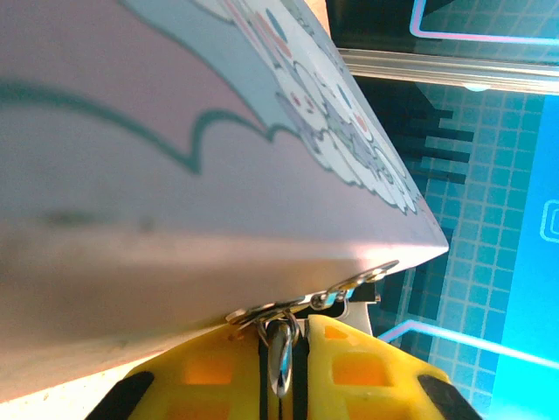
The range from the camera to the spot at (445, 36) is 60.7 cm.
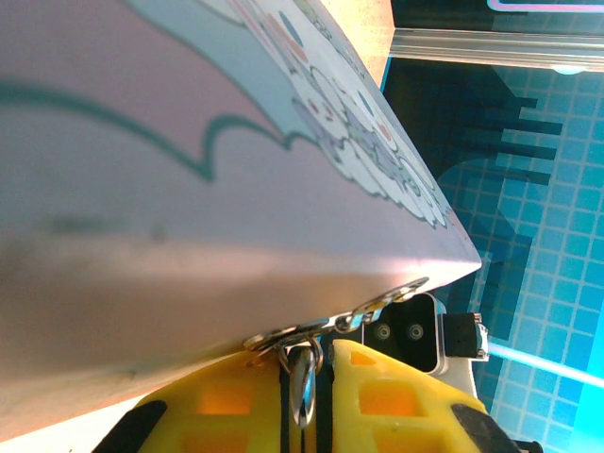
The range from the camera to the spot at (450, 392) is 6.5 cm.
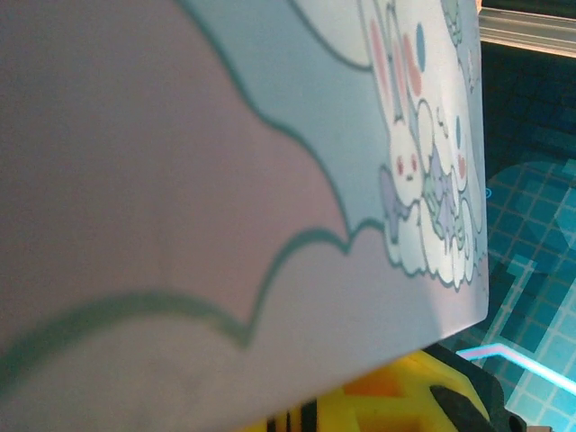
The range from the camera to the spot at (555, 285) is 54.7 cm.
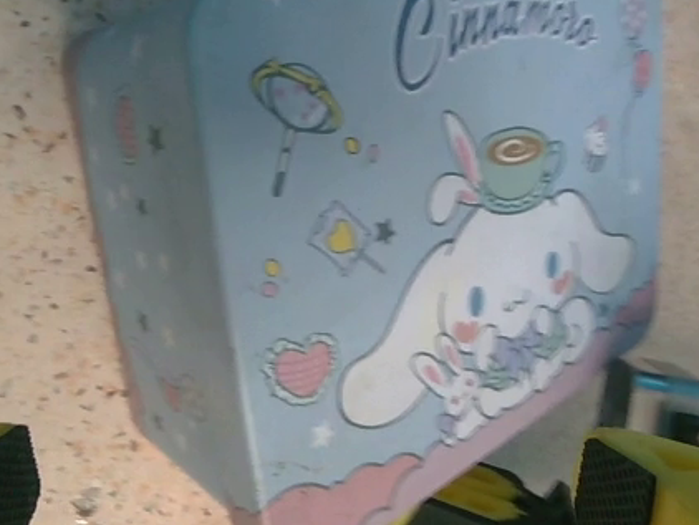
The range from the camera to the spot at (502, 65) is 16.2 cm.
